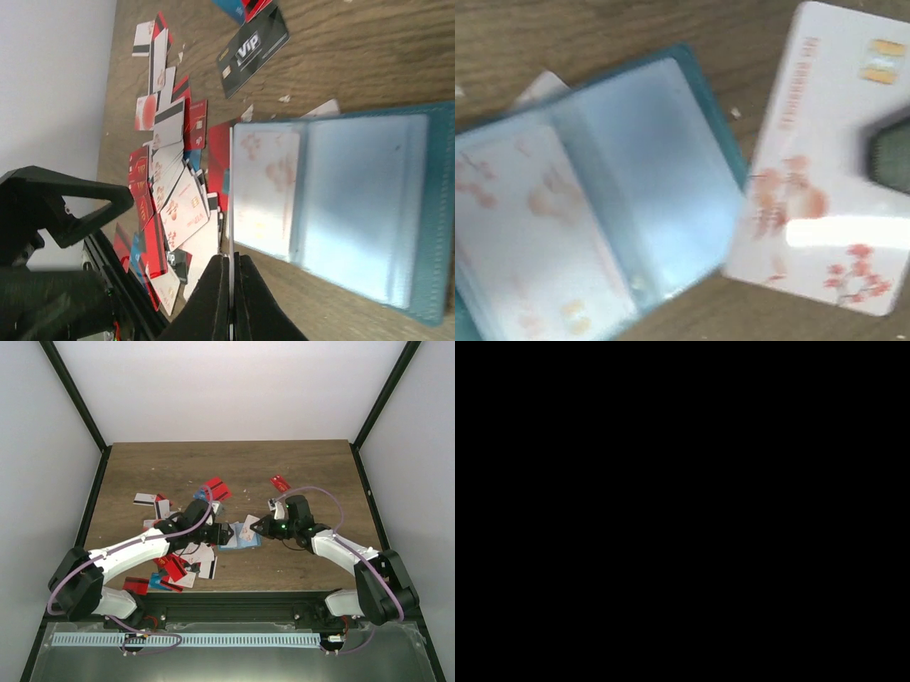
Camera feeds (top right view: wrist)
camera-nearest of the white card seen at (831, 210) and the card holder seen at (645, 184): white card
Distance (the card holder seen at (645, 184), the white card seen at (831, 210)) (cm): 8.6
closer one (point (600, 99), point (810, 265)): point (810, 265)
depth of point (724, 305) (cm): 23.7
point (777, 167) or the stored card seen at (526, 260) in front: point (777, 167)
